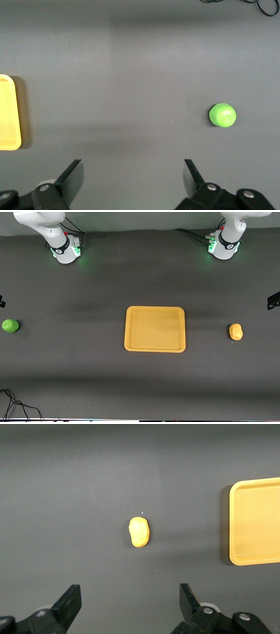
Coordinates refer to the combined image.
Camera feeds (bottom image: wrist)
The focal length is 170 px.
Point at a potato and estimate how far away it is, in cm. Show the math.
Position in the image: (138, 532)
Edges: (136, 516), (143, 546)
Apparent span = sqrt((143 - 136)**2 + (546 - 516)**2) = 31 px
Actual span ~ 9.2 cm
Depth = focal length * actual span / apparent span = 170 * 9.2 / 31 = 50.5 cm
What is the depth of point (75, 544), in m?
0.560
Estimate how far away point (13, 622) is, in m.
0.098
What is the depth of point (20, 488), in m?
0.528
